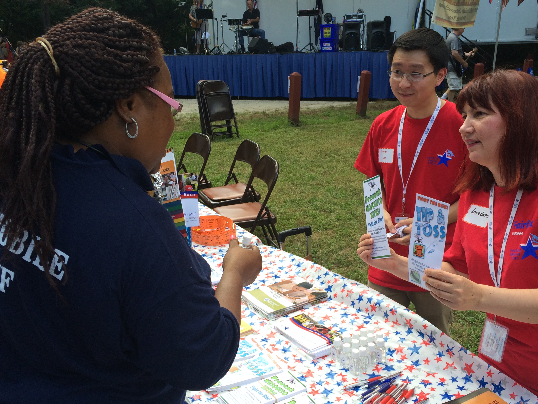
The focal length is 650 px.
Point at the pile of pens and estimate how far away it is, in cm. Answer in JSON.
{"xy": [388, 397], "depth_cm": 149.0}
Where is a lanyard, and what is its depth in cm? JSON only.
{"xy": [418, 147], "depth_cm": 210.5}
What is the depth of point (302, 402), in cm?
149.0
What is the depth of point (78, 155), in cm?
107.0
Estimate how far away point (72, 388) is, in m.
1.079
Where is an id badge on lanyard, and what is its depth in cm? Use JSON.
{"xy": [492, 327], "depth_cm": 159.4}
